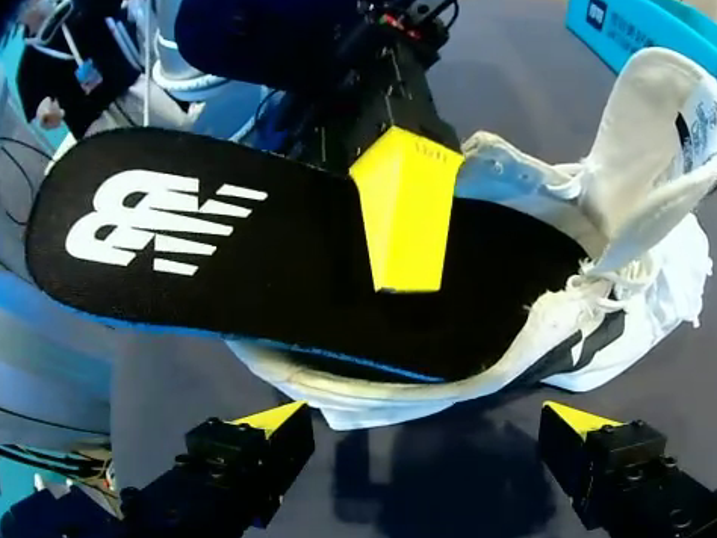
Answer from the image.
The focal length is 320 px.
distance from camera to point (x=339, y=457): 176 millimetres.
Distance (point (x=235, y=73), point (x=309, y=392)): 138 millimetres.
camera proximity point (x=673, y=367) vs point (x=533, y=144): Point (x=673, y=367).
